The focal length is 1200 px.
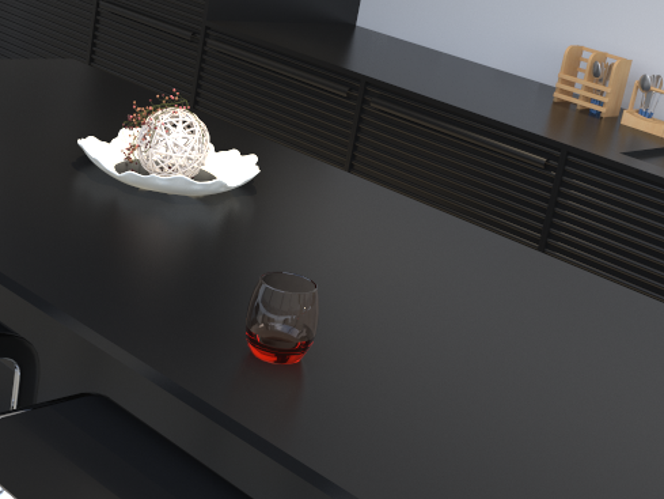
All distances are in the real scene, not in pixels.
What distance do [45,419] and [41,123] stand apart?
42.7 inches

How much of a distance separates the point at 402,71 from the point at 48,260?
2339mm

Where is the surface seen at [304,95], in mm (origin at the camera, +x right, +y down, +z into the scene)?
(-90, -508, 3961)

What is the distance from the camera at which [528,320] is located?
1937mm

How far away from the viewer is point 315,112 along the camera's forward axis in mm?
3947

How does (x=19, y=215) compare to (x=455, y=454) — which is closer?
(x=455, y=454)

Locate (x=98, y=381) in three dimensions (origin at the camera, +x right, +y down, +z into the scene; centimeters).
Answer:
(-41, 23, 215)

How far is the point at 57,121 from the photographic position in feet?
8.41

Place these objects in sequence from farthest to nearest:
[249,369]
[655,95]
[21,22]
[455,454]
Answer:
[21,22]
[655,95]
[249,369]
[455,454]

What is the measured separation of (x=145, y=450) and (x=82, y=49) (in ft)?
11.2

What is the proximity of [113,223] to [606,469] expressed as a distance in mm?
929

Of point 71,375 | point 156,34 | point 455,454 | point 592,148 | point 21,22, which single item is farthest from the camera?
point 21,22

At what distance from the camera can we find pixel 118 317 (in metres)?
1.65

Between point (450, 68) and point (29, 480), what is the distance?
118 inches

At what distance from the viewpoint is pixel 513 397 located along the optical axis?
5.38ft

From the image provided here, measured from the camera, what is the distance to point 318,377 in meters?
1.59

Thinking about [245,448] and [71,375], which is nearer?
[245,448]

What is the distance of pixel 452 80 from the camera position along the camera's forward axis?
3.97 metres

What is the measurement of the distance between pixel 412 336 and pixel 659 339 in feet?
1.49

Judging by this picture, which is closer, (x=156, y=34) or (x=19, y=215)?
(x=19, y=215)

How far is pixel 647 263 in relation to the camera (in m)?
3.22

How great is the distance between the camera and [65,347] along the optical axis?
2.20m

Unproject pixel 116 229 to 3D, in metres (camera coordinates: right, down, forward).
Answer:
(-0.36, -0.03, 1.99)
